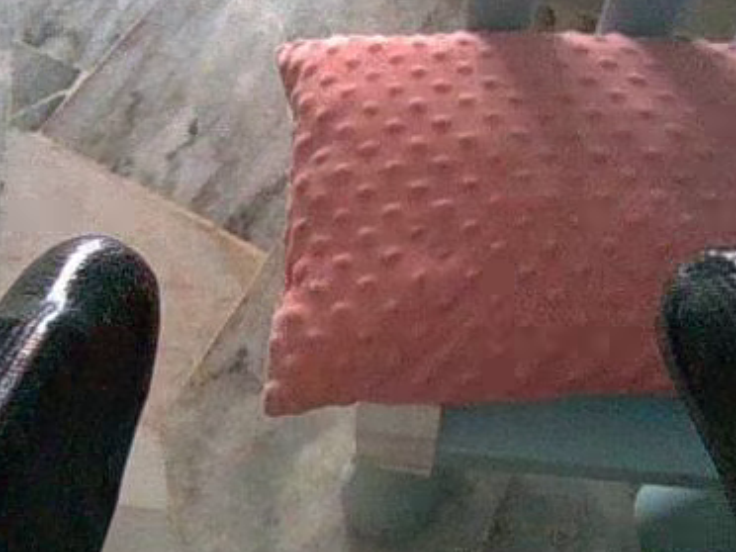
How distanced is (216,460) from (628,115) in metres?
0.509

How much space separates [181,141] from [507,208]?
22.66 inches

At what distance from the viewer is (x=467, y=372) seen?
445 millimetres

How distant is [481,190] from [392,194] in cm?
5.1

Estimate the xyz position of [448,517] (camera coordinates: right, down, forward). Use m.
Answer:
(0.075, 0.224, 0.762)

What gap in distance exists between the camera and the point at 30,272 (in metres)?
0.089

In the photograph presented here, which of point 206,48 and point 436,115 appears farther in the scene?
point 206,48

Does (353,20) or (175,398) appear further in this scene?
(353,20)

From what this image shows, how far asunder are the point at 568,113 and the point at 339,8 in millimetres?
613

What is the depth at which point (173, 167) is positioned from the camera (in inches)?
36.14

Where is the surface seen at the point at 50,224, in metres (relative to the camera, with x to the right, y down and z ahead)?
(-0.351, -0.057, 0.888)

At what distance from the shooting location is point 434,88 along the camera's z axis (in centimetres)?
49.4

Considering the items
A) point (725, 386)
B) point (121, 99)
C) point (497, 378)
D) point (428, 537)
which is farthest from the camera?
point (121, 99)

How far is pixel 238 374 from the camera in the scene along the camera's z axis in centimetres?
81.8

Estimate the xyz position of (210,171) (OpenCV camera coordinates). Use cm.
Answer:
(-17.9, -12.0, 91.5)

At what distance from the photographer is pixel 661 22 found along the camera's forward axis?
20.59 inches

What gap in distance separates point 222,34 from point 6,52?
270 mm

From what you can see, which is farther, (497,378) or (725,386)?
(497,378)

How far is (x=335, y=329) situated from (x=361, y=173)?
94 millimetres

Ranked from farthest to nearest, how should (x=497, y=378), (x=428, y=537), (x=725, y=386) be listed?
(x=428, y=537)
(x=497, y=378)
(x=725, y=386)

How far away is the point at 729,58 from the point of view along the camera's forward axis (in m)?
0.507

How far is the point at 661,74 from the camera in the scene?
493 mm

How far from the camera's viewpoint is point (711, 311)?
96mm
